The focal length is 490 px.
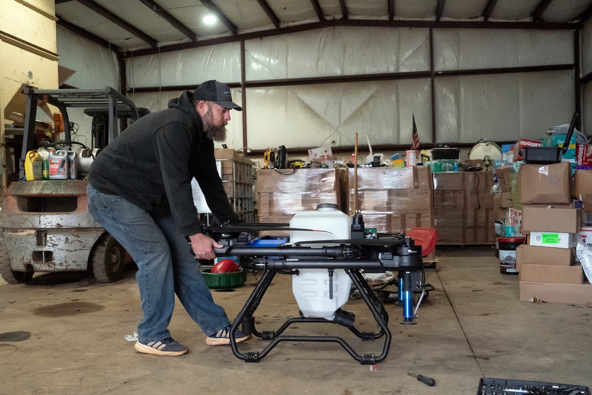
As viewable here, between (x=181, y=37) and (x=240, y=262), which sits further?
(x=181, y=37)

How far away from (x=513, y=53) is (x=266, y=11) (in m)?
5.54

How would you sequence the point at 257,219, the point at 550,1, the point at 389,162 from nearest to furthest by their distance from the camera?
the point at 389,162
the point at 257,219
the point at 550,1

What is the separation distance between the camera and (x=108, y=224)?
9.13 feet

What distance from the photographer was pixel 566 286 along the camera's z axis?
12.3 ft

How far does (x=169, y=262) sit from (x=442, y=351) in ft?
5.11

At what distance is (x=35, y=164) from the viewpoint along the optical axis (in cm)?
490

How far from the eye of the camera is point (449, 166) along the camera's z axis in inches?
312

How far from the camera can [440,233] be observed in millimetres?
7880

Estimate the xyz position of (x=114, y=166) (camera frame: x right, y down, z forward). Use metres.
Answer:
(-0.97, -0.17, 2.67)

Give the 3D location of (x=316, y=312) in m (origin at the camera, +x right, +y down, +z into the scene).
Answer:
(0.11, 0.60, 2.57)

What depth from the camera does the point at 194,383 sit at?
2292mm

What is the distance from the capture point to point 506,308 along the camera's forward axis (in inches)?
144

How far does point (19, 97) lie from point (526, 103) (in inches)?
385

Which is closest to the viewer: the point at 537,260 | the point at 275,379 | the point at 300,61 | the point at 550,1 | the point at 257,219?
the point at 275,379

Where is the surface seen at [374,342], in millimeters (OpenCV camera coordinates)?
(458, 843, 2856)

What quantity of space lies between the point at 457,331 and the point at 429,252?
1.76ft

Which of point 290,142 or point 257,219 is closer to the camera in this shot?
point 257,219

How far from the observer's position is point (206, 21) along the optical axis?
1082 centimetres

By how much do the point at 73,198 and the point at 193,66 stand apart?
25.6ft

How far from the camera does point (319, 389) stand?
7.10 feet

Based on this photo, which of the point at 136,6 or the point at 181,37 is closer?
the point at 136,6

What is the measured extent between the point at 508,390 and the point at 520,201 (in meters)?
2.49
